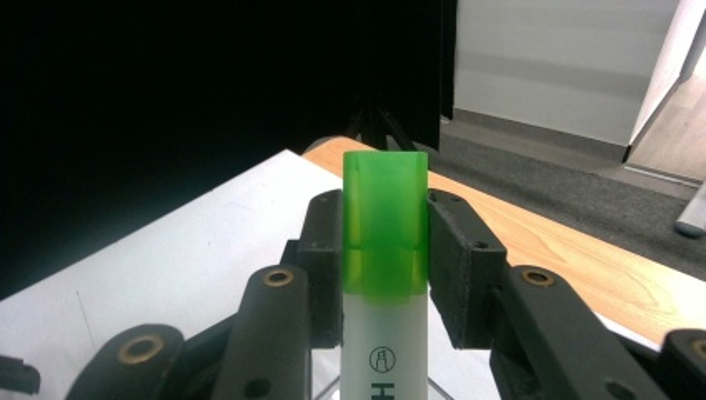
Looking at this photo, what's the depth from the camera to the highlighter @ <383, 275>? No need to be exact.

About 3 inches.

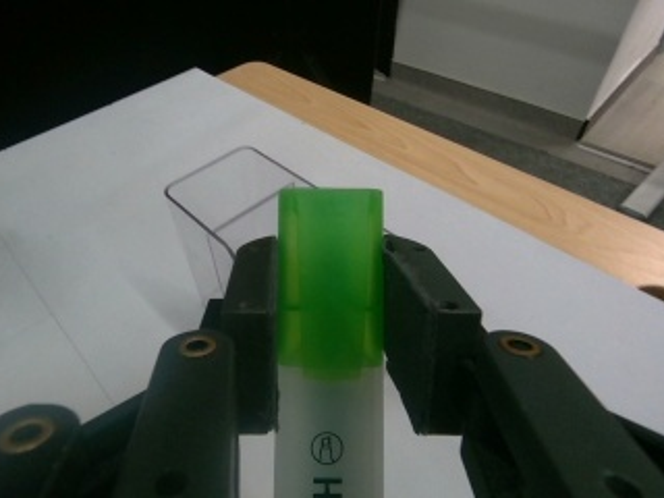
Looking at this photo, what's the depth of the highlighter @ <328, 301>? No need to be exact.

About 3 inches.

